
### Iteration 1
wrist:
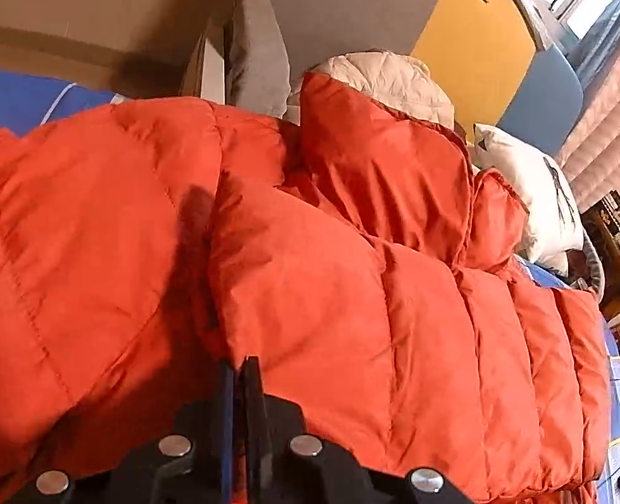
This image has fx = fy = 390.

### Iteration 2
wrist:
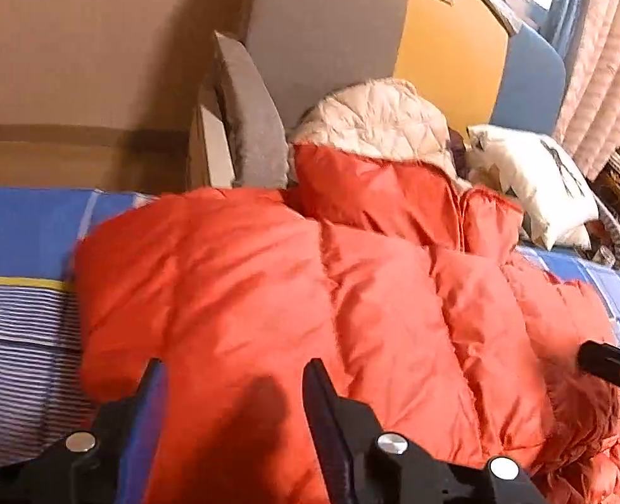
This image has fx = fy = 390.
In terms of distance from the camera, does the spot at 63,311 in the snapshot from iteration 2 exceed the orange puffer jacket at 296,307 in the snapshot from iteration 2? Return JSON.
{"estimate": true}
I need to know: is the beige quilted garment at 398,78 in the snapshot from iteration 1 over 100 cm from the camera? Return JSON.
{"estimate": false}

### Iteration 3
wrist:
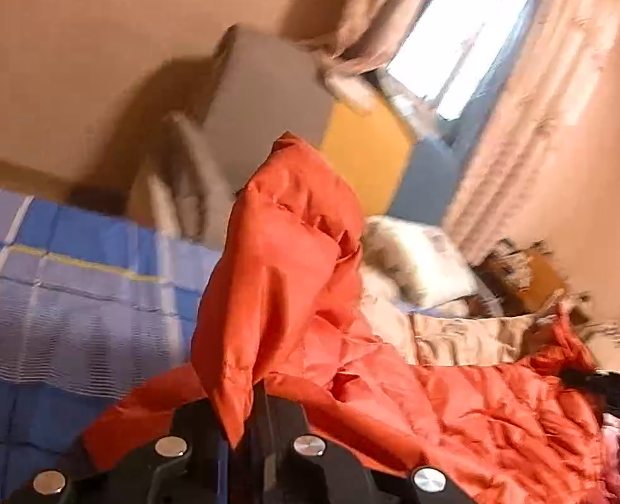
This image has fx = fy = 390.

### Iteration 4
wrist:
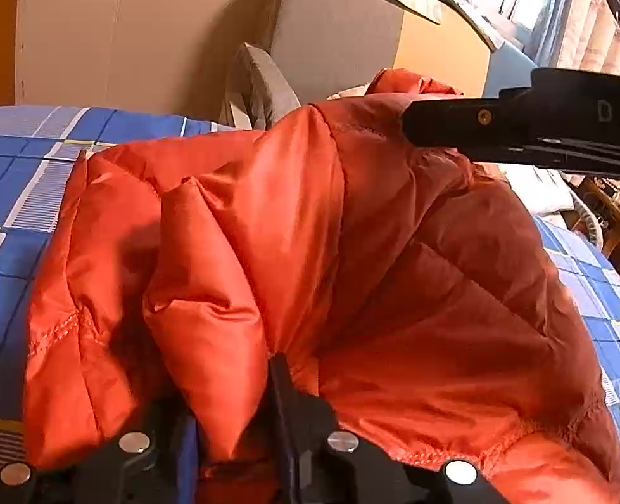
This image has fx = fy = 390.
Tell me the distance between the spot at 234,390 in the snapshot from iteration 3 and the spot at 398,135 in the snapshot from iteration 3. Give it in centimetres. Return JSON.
{"estimate_cm": 138.4}
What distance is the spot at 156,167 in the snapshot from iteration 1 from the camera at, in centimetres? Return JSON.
{"estimate_cm": 16.5}
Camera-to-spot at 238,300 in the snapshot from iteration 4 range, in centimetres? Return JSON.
{"estimate_cm": 10.1}
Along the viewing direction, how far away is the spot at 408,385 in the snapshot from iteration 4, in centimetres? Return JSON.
{"estimate_cm": 12.6}
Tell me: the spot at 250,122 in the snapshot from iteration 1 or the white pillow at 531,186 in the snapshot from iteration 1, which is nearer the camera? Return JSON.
{"estimate": "spot at 250,122 in the snapshot from iteration 1"}
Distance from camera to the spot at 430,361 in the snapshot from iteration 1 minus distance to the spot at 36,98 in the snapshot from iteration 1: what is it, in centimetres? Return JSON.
{"estimate_cm": -3.4}
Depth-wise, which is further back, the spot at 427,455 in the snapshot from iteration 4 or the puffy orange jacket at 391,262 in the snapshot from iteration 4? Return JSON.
{"estimate": "puffy orange jacket at 391,262 in the snapshot from iteration 4"}
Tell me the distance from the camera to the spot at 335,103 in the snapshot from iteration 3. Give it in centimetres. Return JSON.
{"estimate_cm": 117.6}
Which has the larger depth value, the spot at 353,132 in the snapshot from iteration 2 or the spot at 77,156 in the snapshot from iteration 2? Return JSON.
{"estimate": "spot at 77,156 in the snapshot from iteration 2"}
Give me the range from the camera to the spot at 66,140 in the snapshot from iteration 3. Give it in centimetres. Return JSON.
{"estimate_cm": 113.3}
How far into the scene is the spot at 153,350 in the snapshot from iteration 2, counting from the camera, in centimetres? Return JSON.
{"estimate_cm": 15.0}
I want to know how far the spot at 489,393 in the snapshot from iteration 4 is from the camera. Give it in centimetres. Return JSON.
{"estimate_cm": 12.4}
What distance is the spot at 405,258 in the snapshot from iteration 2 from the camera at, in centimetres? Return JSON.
{"estimate_cm": 21.5}
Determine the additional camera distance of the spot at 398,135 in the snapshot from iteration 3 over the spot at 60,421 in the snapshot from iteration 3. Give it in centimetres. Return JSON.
{"estimate_cm": 115.1}
